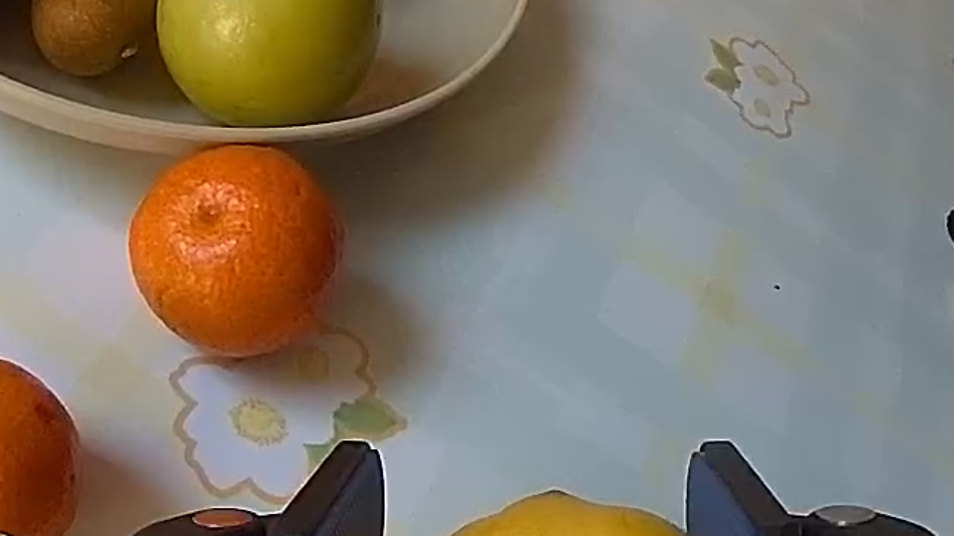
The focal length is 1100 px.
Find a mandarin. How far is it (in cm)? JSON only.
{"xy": [237, 232], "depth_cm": 18.4}
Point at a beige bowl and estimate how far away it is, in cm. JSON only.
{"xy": [448, 21], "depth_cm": 27.4}
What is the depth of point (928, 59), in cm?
43.3
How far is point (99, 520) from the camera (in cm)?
17.2
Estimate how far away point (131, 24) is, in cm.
21.0
